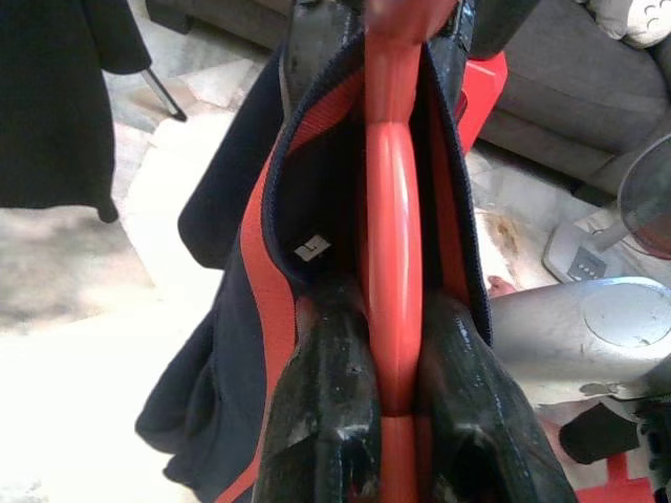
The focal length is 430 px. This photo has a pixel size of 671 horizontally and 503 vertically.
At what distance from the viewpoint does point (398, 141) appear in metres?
0.07

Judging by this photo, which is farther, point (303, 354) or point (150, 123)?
point (150, 123)

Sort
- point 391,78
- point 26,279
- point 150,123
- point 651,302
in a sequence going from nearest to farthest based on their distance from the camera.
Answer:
1. point 391,78
2. point 651,302
3. point 26,279
4. point 150,123

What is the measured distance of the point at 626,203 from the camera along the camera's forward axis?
1.08 metres

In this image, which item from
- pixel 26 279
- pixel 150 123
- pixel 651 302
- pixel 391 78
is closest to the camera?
pixel 391 78

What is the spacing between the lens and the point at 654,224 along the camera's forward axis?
1.03 m

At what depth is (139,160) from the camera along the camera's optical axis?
1.00 meters

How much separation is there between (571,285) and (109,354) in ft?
2.51

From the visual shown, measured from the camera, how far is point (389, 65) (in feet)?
0.20

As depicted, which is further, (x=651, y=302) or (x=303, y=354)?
(x=651, y=302)

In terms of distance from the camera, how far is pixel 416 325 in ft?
0.22

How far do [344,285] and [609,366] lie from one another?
0.867 ft

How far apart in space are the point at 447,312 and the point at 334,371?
2.3cm

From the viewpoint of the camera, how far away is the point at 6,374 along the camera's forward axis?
0.71 meters

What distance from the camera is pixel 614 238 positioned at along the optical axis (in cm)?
125.6

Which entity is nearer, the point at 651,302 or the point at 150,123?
the point at 651,302

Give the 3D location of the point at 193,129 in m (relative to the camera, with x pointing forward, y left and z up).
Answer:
(1.101, 0.381, 0.323)

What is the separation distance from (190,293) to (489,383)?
87.7cm

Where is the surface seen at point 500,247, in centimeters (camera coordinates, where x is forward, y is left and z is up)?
(122.2, -46.1, 1.7)

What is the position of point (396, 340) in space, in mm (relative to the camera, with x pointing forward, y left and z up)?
(65, -9, -13)

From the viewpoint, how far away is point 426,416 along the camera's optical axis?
0.205ft

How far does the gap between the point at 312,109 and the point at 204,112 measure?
1.19 metres

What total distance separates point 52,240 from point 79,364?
27.1 centimetres
